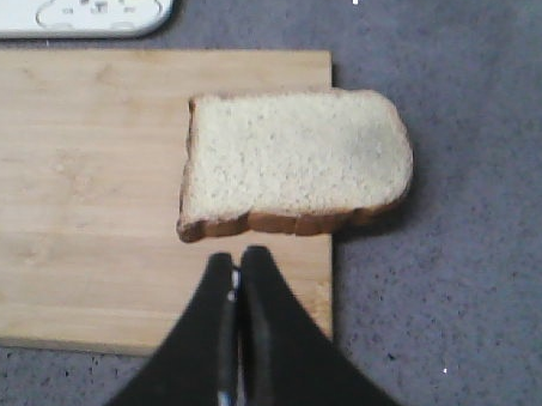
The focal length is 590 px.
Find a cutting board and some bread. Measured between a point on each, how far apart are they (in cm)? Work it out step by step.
Cutting board: pixel (16, 213), depth: about 36.5 cm
Bread: pixel (287, 162), depth: about 35.2 cm
Offset across the image: about 17.0 cm
Depth offset = 36.5 - 35.2 = 1.3 cm
Straight-line distance = sqrt(offset across the image^2 + depth offset^2) = sqrt(17.0^2 + 1.3^2) = 17.0 cm
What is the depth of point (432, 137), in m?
0.399
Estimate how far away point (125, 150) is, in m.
0.394
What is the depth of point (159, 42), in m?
0.495
